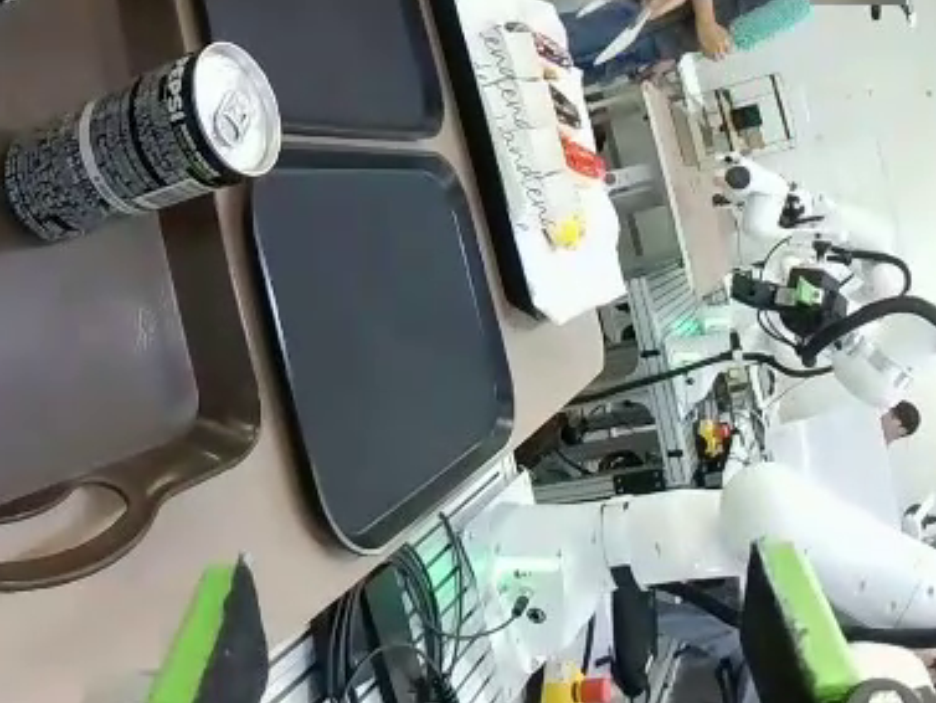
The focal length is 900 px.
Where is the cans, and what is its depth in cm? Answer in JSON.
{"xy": [137, 147], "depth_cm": 31.2}
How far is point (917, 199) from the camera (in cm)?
388.2
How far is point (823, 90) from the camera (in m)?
3.98
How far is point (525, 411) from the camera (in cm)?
85.9
